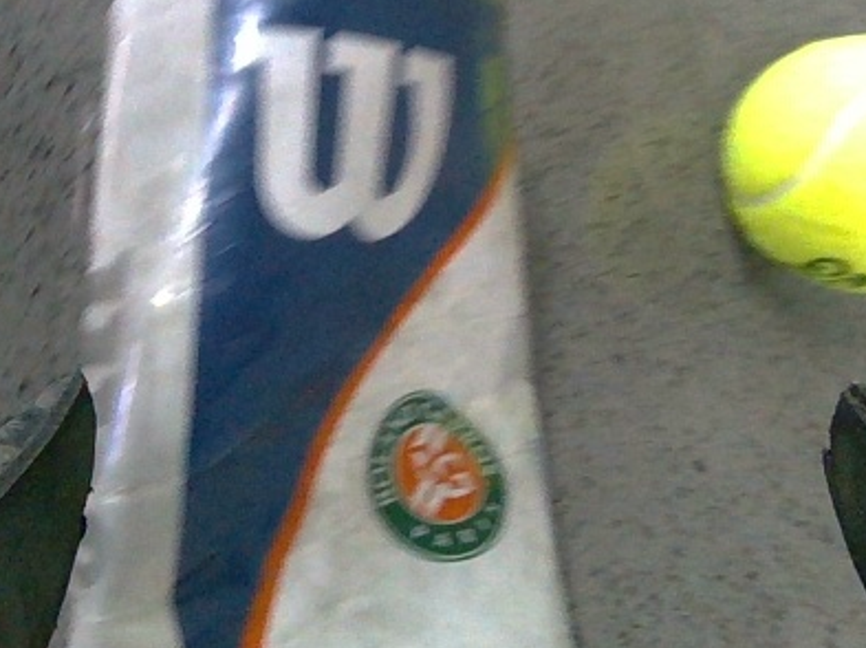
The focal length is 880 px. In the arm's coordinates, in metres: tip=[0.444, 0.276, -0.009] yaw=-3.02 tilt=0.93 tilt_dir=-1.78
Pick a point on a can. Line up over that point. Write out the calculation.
Can: at (316, 549)
Spot straight below the gripper: (318, 433)
Offset right in the image ~ 0.001 m
Offset up in the image ~ -0.017 m
Image right, in the arm's axes = (cos(yaw), sin(yaw)) = (cos(-3.02), sin(-3.02)) = (-0.993, -0.121)
Image up, in the arm's axes = (-sin(yaw), cos(yaw)) = (0.121, -0.993)
Move = offset right * image right + offset up * image up = 0.001 * (-0.993, -0.121) + (-0.017) * (0.121, -0.993) = (-0.003, 0.017) m
Goal = tip + move = (0.444, 0.276) + (-0.003, 0.017) = (0.441, 0.293) m
Distance to move = sqrt((-0.003)**2 + 0.017**2) = 0.017 m
Lined up already (within 0.02 m)? 0.017 < 0.02, so yes
